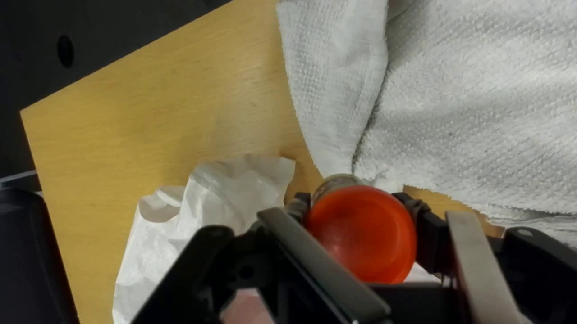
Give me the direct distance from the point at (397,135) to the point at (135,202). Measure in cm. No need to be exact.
roughly 37 cm
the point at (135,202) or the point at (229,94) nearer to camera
the point at (229,94)
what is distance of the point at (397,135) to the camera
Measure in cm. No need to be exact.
roughly 24 cm
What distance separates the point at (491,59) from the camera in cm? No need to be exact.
roughly 22 cm
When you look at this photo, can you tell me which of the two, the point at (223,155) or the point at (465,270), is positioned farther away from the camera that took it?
the point at (223,155)
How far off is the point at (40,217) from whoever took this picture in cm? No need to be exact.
roughly 81 cm
